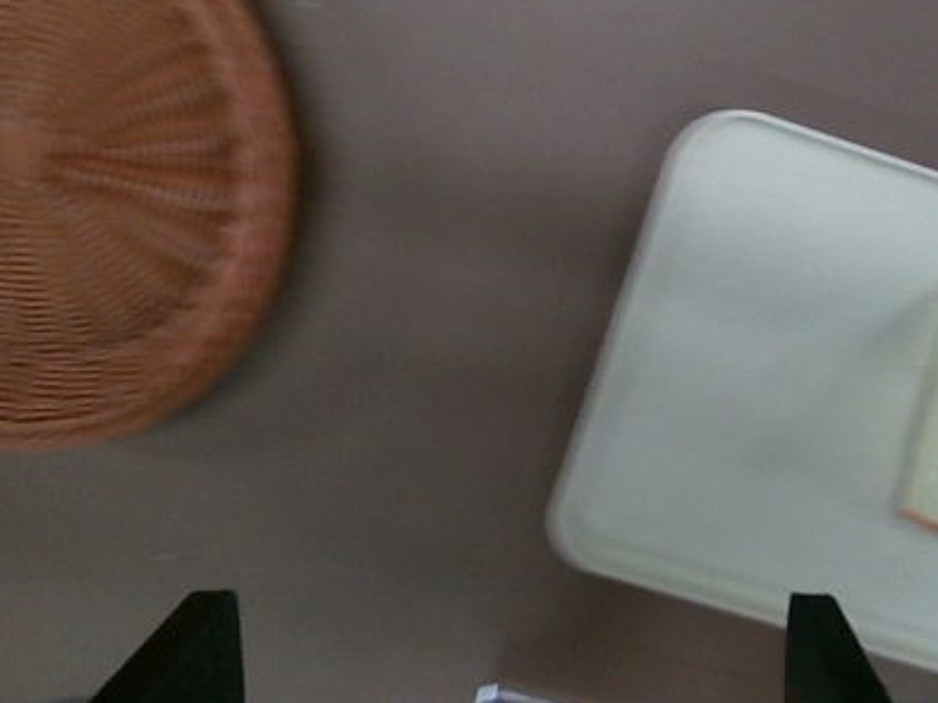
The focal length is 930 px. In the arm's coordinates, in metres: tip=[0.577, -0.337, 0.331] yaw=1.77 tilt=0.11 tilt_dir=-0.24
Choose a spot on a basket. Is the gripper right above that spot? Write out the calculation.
Basket: at (61, 149)
Going straight down, the gripper lands at: (591, 243)
Offset right in the picture ≈ -0.262 m
Offset up in the picture ≈ 0.051 m
Picture right, in the arm's axes = (cos(yaw), sin(yaw)) = (cos(1.77), sin(1.77)) = (-0.198, 0.980)
Picture up, in the arm's axes = (-sin(yaw), cos(yaw)) = (-0.980, -0.198)
Move = offset right × picture right + offset up × picture up = -0.262 × (-0.198, 0.980) + 0.051 × (-0.980, -0.198) = (0.002, -0.267) m
Target = tip + move = (0.577, -0.337) + (0.002, -0.267) = (0.579, -0.604) m
Distance to move = √(0.002² + (-0.267)²) = 0.267 m
Lined up (within 0.02 m)? 0.267 ≥ 0.02, so no
